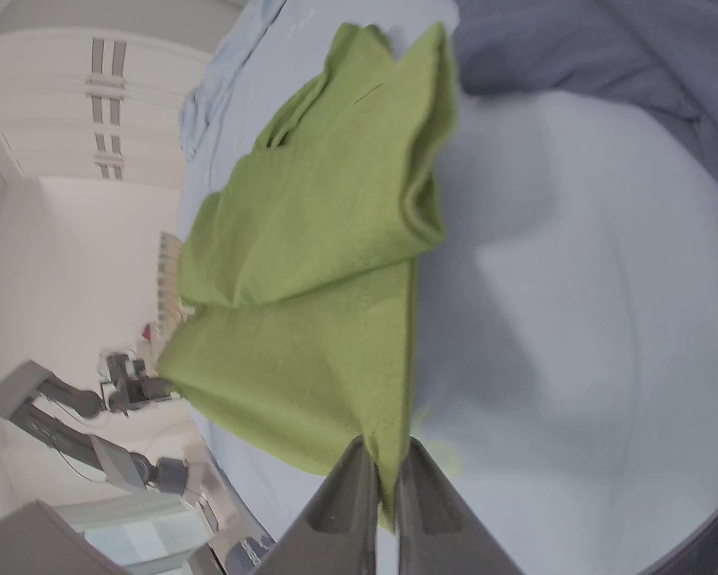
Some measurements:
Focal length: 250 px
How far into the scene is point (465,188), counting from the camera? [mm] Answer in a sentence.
The depth is 89 millimeters.
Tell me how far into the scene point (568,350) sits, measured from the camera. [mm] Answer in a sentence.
It's about 60 millimeters away.
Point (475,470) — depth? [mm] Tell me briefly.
About 77 millimeters.
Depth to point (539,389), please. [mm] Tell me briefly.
Estimated at 65 millimeters.
